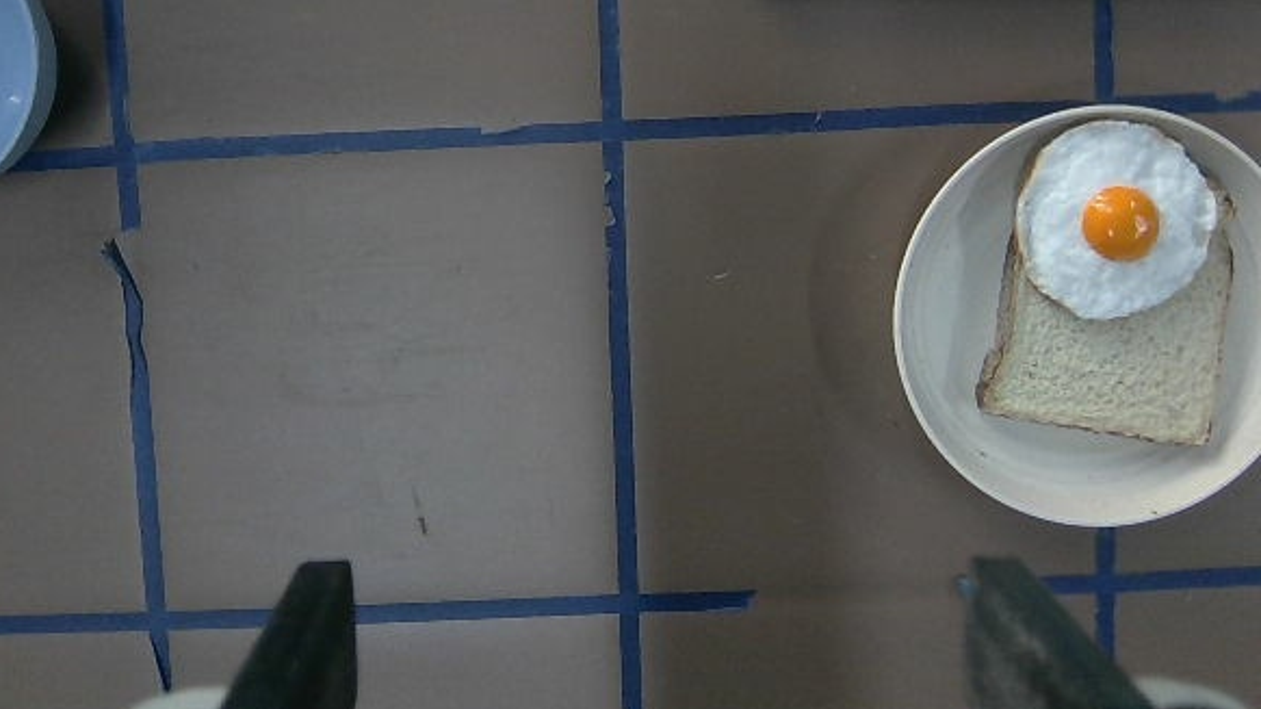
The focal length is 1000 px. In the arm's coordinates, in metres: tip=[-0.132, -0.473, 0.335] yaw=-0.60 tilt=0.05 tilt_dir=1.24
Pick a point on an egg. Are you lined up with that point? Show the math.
Egg: pixel (1114, 209)
Spot straight below the gripper: (608, 300)
Offset right in the image ≈ 0.231 m
Offset up in the image ≈ 0.044 m
Image right, in the arm's axes = (cos(yaw), sin(yaw)) = (cos(-0.60), sin(-0.60)) = (0.825, -0.565)
Image up, in the arm's axes = (-sin(yaw), cos(yaw)) = (0.565, 0.825)
Move = offset right × image right + offset up × image up = 0.231 × (0.825, -0.565) + 0.044 × (0.565, 0.825) = (0.215, -0.094) m
New position = tip + move = (-0.132, -0.473) + (0.215, -0.094) = (0.083, -0.567) m
Distance to move = √(0.215² + (-0.094)²) = 0.235 m
Lined up (within 0.02 m)? 0.235 ≥ 0.02, so no
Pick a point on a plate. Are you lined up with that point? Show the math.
Plate: pixel (1067, 475)
Spot straight below the gripper: (608, 300)
Offset right in the image ≈ 0.225 m
Offset up in the image ≈ -0.087 m
Image right, in the arm's axes = (cos(yaw), sin(yaw)) = (cos(-0.60), sin(-0.60)) = (0.825, -0.565)
Image up, in the arm's axes = (-sin(yaw), cos(yaw)) = (0.565, 0.825)
Move = offset right × image right + offset up × image up = 0.225 × (0.825, -0.565) + (-0.087) × (0.565, 0.825) = (0.136, -0.199) m
New position = tip + move = (-0.132, -0.473) + (0.136, -0.199) = (0.004, -0.672) m
Distance to move = √(0.136² + (-0.199)²) = 0.241 m
Lined up (within 0.02 m)? 0.241 ≥ 0.02, so no
